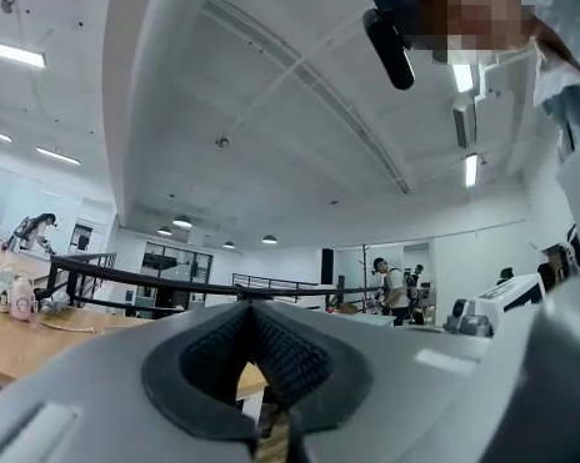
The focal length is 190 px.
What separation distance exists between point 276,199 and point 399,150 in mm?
3675

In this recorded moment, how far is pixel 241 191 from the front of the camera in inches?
213.57

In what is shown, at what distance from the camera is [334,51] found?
162.1 cm

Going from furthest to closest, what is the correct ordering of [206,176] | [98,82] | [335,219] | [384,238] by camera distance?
[335,219] > [384,238] > [206,176] > [98,82]

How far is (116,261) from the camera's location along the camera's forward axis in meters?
4.699

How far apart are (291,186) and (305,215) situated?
1.495 metres

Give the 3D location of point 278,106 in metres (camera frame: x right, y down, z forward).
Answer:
(-0.117, -1.930, 2.546)

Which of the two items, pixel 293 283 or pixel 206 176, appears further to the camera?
pixel 293 283

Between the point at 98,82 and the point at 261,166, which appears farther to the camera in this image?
the point at 261,166

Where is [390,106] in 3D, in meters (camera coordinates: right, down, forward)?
(1.597, -1.795, 2.394)

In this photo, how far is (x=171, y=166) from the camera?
4.028 meters

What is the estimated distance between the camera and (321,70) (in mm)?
1849

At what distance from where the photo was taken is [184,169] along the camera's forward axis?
417.8cm

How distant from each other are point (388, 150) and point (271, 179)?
2792 mm

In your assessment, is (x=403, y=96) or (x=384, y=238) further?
(x=384, y=238)

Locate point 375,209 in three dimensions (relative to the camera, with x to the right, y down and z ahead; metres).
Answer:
(2.560, -0.623, 5.528)

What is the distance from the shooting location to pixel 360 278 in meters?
6.452

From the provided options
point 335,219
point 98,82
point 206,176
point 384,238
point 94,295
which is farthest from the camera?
point 335,219

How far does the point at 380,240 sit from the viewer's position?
537.3cm

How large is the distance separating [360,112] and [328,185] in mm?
2635

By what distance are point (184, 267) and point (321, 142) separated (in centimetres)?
573.0

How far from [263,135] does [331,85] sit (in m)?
1.568

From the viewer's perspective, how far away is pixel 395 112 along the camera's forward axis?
2.505m
